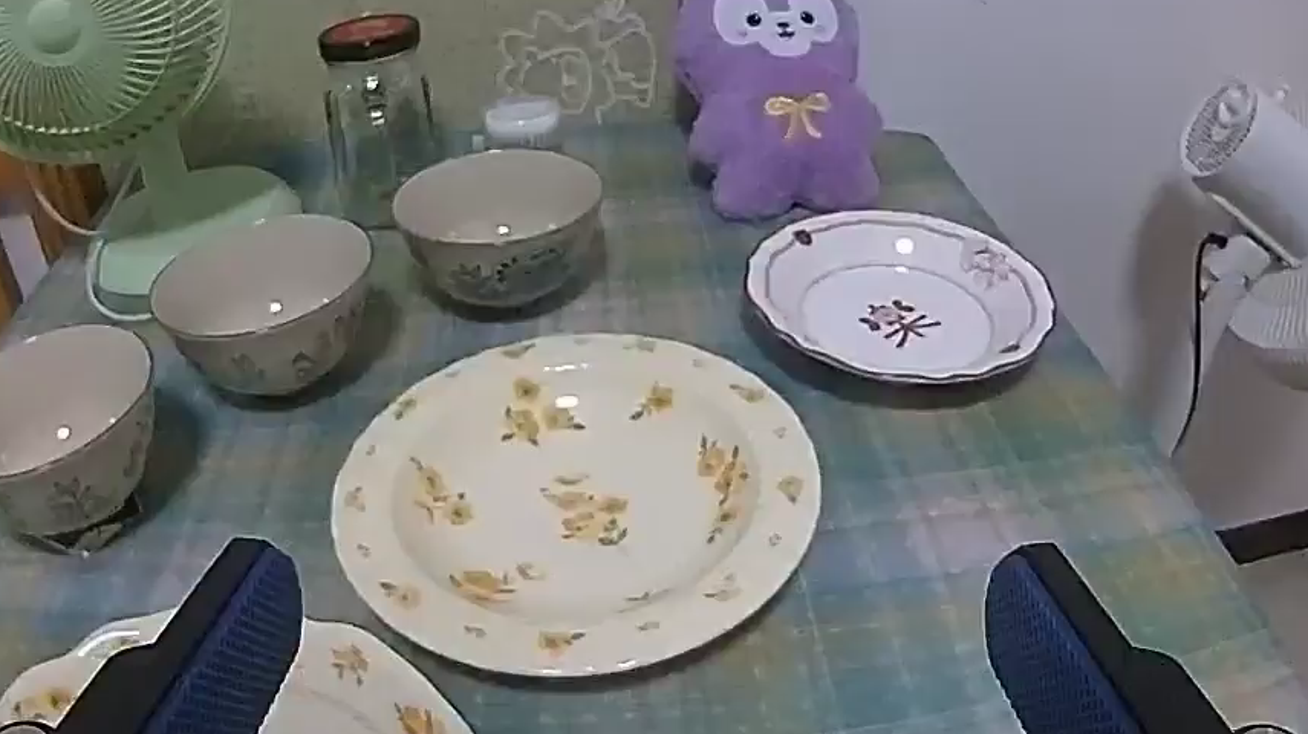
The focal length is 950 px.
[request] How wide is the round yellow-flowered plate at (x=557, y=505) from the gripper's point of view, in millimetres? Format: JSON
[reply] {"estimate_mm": 203}
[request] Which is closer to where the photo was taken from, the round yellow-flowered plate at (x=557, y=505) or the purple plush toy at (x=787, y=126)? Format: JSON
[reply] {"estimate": "round yellow-flowered plate"}
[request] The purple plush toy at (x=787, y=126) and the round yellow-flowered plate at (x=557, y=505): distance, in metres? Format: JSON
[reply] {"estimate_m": 0.326}
